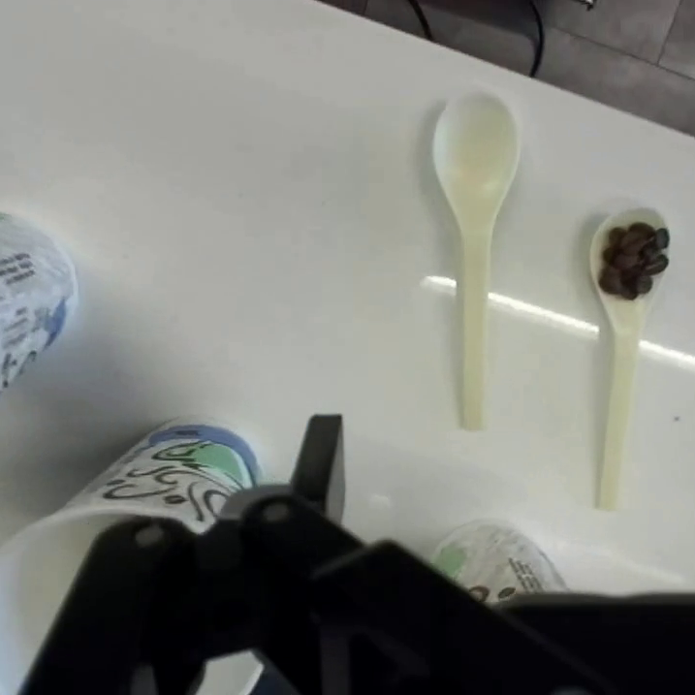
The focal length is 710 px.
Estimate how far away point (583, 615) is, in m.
0.095
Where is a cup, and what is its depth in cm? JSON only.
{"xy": [190, 463], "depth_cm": 26.1}
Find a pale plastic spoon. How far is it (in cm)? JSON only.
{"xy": [474, 134], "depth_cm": 29.2}
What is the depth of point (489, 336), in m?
0.322
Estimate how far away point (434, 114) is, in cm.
29.5
